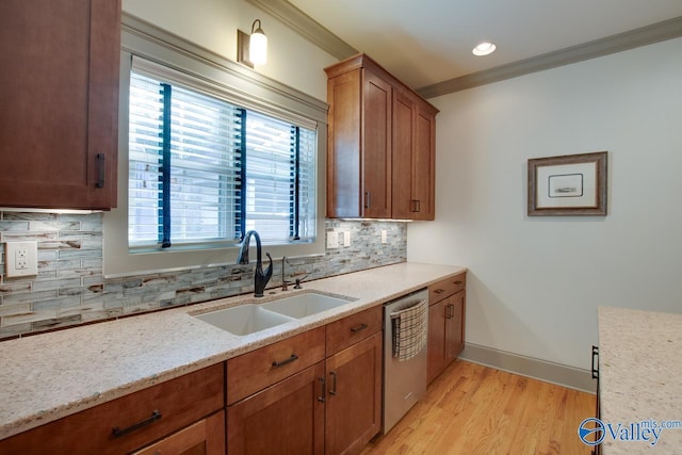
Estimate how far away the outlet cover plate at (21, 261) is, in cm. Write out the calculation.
Edges: (21, 241), (21, 277)
True span: about 13.2 cm
Span in pixels = 277 - 241 = 36 px
Focal length: about 320 px
Depth = focal length * true span / span in pixels = 320 * 13.2 / 36 = 117.3 cm
